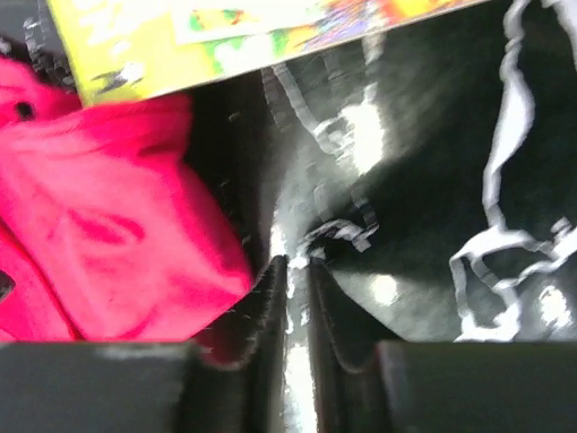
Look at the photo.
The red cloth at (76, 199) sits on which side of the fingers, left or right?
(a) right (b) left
(b) left
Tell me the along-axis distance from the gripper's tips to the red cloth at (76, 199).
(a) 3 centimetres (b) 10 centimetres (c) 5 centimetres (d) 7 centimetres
(a) 3 centimetres
